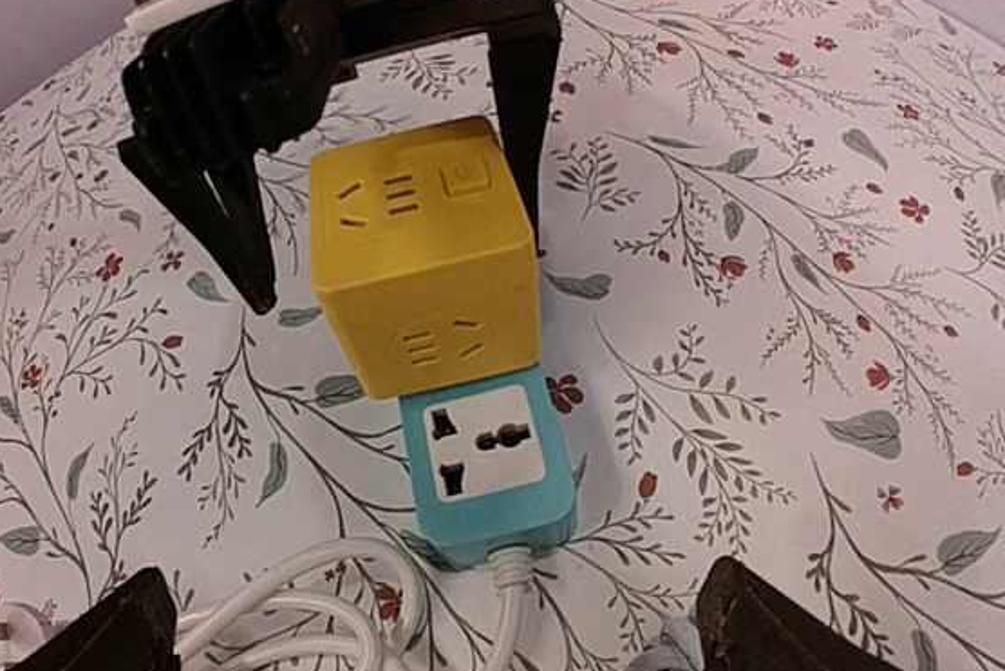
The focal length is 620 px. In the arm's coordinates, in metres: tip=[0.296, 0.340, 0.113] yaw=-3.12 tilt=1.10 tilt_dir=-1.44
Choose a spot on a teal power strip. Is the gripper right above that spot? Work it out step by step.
Teal power strip: at (492, 481)
Going straight down, the gripper lands at: (499, 645)
Gap right in the image ≈ 0.003 m
Gap up in the image ≈ 0.048 m
Image right, in the arm's axes = (cos(yaw), sin(yaw)) = (cos(-3.12), sin(-3.12)) = (-1.000, -0.022)
Image up, in the arm's axes = (-sin(yaw), cos(yaw)) = (0.022, -1.000)
Move = gap right × image right + gap up × image up = 0.003 × (-1.000, -0.022) + 0.048 × (0.022, -1.000) = (-0.002, -0.048) m
Target = tip + move = (0.296, 0.340) + (-0.002, -0.048) = (0.294, 0.292) m
Distance to move = √((-0.002)² + (-0.048)²) = 0.048 m
Lined up (within 0.02 m)? 0.048 ≥ 0.02, so no
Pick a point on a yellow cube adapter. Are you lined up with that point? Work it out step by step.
Yellow cube adapter: at (423, 266)
Going straight down, the gripper lands at: (499, 645)
Gap right in the image ≈ -0.004 m
Gap up in the image ≈ 0.084 m
Image right, in the arm's axes = (cos(yaw), sin(yaw)) = (cos(-3.12), sin(-3.12)) = (-1.000, -0.022)
Image up, in the arm's axes = (-sin(yaw), cos(yaw)) = (0.022, -1.000)
Move = gap right × image right + gap up × image up = -0.004 × (-1.000, -0.022) + 0.084 × (0.022, -1.000) = (0.006, -0.084) m
Target = tip + move = (0.296, 0.340) + (0.006, -0.084) = (0.302, 0.256) m
Distance to move = √(0.006² + (-0.084)²) = 0.084 m
Lined up (within 0.02 m)? 0.084 ≥ 0.02, so no
